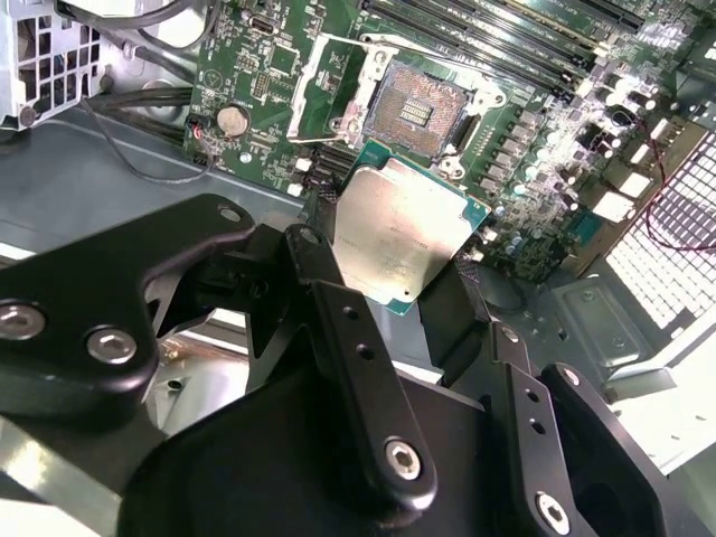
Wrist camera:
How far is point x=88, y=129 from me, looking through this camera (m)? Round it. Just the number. 0.30
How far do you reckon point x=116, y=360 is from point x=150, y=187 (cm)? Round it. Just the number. 25
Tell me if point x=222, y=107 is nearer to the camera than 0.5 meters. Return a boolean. true
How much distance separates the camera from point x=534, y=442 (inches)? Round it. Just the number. 3
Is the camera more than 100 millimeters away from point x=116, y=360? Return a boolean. false
